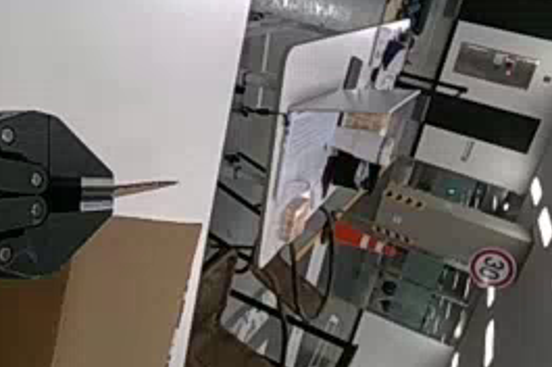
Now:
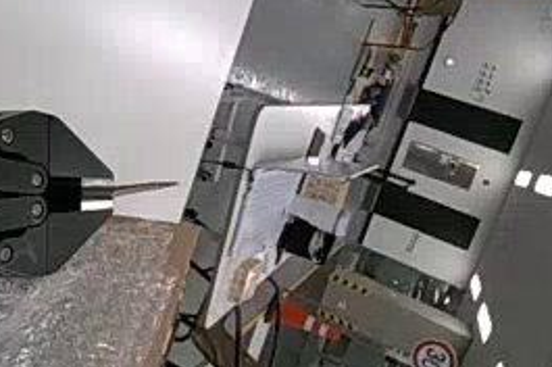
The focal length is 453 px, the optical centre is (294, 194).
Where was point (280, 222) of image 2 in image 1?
[323, 157]
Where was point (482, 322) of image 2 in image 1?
[543, 226]
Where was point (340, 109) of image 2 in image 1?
[376, 31]
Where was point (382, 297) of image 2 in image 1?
[437, 209]
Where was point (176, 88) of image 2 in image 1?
[190, 65]
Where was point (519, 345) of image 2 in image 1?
out of view
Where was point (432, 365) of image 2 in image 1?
[490, 274]
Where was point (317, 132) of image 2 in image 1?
[353, 61]
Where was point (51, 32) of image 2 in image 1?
[51, 46]
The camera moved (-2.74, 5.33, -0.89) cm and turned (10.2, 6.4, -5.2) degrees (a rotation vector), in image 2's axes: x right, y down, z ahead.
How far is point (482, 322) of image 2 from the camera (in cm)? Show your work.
Match in image 1: (543, 226)
Lens distortion: small
Corrected for the turn = (543, 226) rotated by (-10.2, -6.4, 5.2) degrees = (480, 325)
Parallax in y = 325 − 322 = 3 px, too small to triangulate
Estimated depth ≈ 760.8 cm
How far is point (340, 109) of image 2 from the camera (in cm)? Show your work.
Match in image 1: (376, 31)
Lens distortion: small
Corrected for the turn = (376, 31) rotated by (-10.2, -6.4, 5.2) degrees = (332, 124)
Parallax in y = 124 − 109 = 15 px
Pixels from centre = 124 − 194 = -70 px
Depth = (focal length × move down − pixels from centre × move ahead) ÷ parallax = (453 × 5.33 − (-70) × (-0.89)) ÷ 15 = (2414.49 − 62.3) ÷ 15 = 2352.19 ÷ 15 = 156.8 cm
